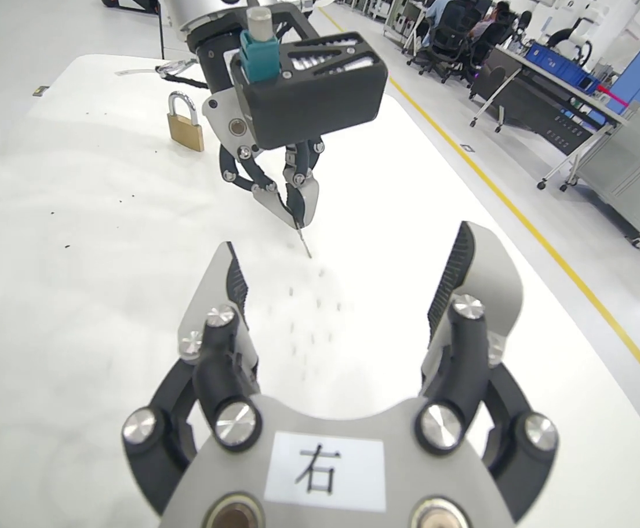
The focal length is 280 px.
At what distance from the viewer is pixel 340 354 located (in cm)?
22.1

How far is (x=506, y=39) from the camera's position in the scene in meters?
3.277

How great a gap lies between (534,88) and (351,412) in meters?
3.403

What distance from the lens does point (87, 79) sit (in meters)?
0.368

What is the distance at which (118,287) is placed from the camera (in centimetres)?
21.3

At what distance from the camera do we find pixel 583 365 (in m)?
0.264

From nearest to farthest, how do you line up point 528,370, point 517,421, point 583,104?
point 517,421 < point 528,370 < point 583,104

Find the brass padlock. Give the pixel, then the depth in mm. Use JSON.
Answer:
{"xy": [186, 130], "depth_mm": 309}

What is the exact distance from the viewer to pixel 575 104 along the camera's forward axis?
6.540 ft

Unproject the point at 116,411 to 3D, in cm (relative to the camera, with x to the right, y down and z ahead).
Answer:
(-12.4, 9.0, 17.0)

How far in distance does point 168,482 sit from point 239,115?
19.7 centimetres

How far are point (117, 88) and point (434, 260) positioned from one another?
1.657 ft

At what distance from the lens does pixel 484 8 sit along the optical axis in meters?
3.276

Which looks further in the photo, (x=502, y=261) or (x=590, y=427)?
(x=590, y=427)

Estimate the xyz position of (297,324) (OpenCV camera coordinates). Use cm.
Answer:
(-1.7, 4.7, 22.8)

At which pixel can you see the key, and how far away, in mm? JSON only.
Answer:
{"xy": [305, 240], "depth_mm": 281}

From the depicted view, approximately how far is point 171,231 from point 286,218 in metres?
0.110

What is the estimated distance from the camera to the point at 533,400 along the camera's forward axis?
231 mm

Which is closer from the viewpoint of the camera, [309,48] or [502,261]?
[502,261]
